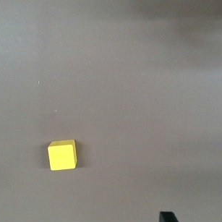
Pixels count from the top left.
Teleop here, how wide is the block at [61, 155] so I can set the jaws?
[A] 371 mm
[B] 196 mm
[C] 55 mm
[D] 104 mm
[C] 55 mm
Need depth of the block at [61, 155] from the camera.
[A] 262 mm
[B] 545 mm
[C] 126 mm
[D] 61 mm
[B] 545 mm
